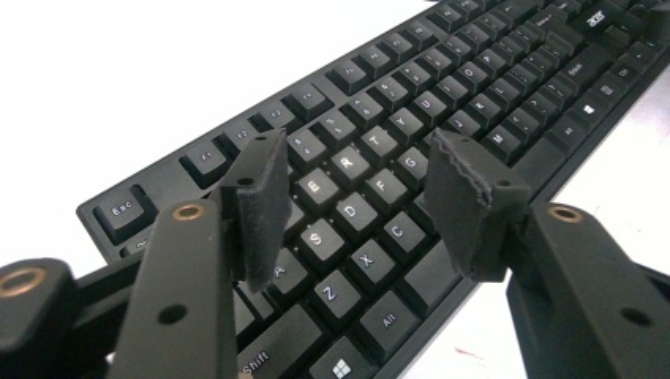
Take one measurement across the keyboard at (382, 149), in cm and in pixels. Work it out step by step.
True size ≈ 13.0 cm
Endpoints: (333, 62), (467, 297)
Size in pixels = √((467 − 333)² + (297 − 62)²) = 271 px
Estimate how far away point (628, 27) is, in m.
0.233
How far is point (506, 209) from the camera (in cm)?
7.8
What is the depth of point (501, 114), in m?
0.180
